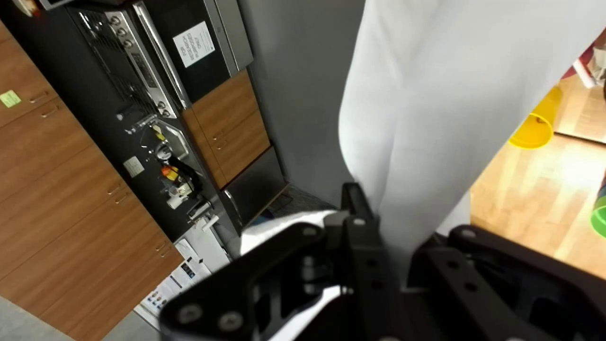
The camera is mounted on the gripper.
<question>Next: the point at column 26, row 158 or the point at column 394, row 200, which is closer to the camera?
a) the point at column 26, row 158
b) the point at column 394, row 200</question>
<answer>b</answer>
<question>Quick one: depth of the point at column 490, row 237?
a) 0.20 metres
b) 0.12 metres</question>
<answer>b</answer>
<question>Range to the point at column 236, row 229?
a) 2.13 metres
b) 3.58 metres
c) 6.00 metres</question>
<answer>b</answer>
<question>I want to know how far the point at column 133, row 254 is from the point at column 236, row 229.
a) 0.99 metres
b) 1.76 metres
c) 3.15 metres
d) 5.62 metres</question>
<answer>a</answer>
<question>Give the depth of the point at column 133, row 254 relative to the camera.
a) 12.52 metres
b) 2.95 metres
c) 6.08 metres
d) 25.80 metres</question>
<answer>b</answer>
